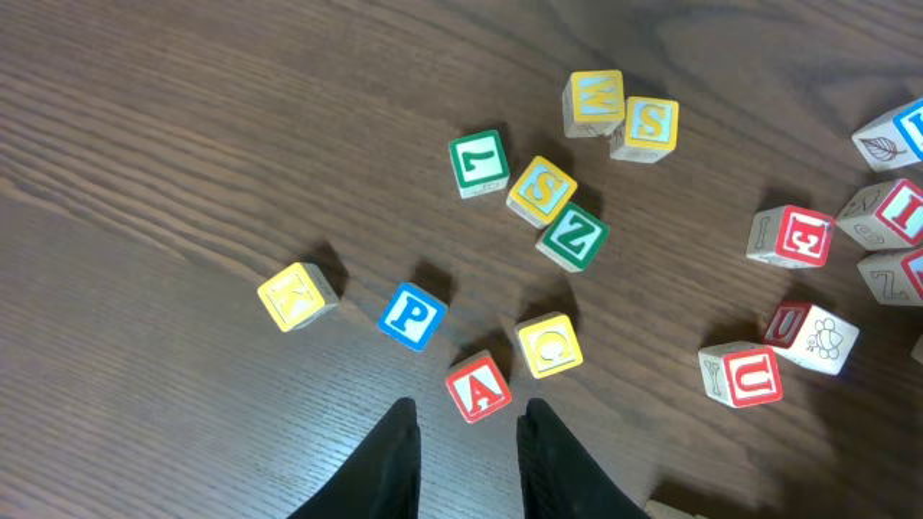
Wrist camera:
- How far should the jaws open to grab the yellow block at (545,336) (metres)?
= 0.031
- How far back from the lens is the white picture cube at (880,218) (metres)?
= 0.268
